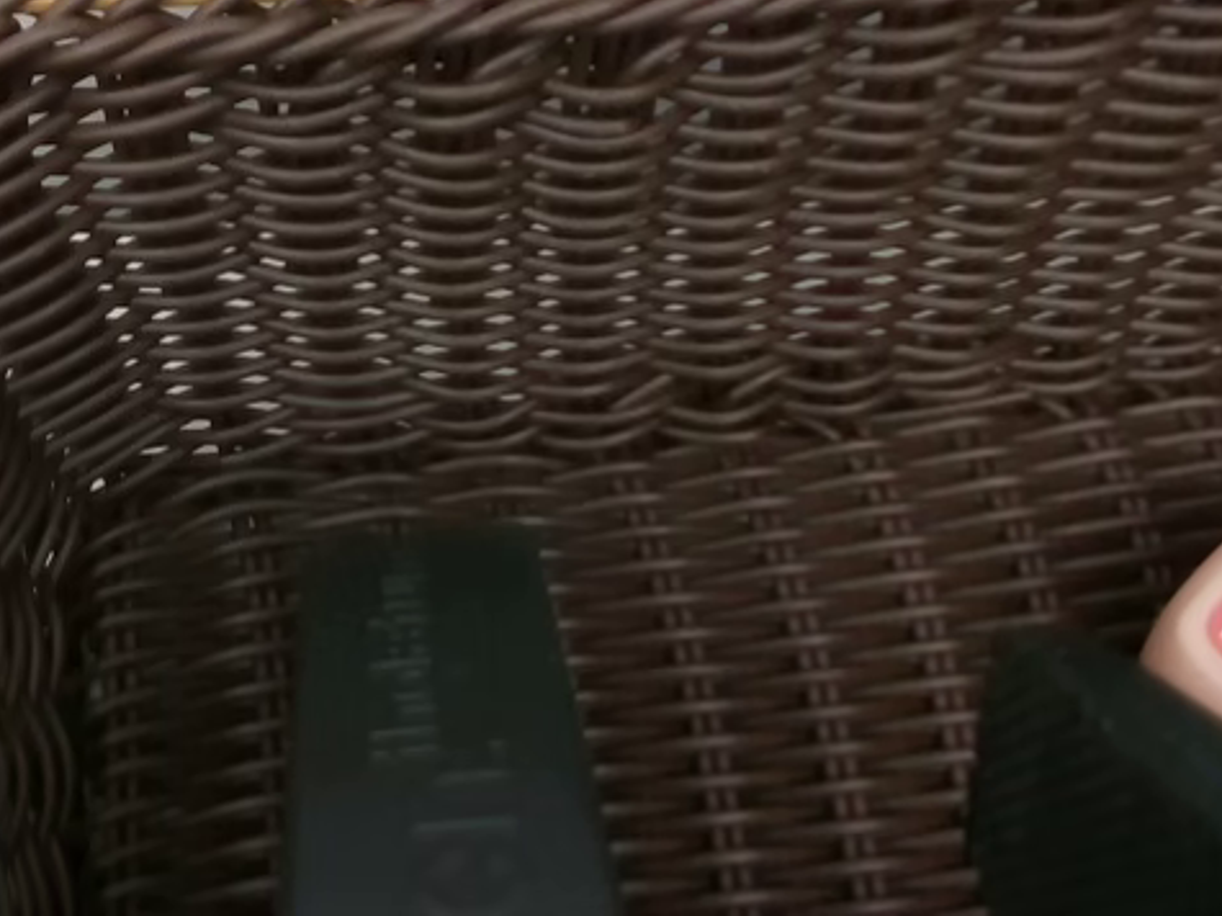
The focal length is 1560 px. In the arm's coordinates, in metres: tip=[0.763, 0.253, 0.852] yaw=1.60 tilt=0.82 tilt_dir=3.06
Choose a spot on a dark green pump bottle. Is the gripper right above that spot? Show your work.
Dark green pump bottle: pixel (425, 724)
Spot straight below the gripper: (417, 764)
Gap right in the picture ≈ 0.002 m
Gap up in the picture ≈ 0.005 m
Picture right, in the arm's axes = (cos(yaw), sin(yaw)) = (cos(1.60), sin(1.60)) = (-0.029, 1.000)
Picture up, in the arm's axes = (-sin(yaw), cos(yaw)) = (-1.000, -0.029)
Move = gap right × picture right + gap up × picture up = 0.002 × (-0.029, 1.000) + 0.005 × (-1.000, -0.029) = (-0.005, 0.002) m
Goal = tip + move = (0.763, 0.253) + (-0.005, 0.002) = (0.758, 0.255) m
Distance to move = √((-0.005)² + 0.002²) = 0.005 m
Lined up (within 0.02 m)? 0.005 < 0.02, so yes
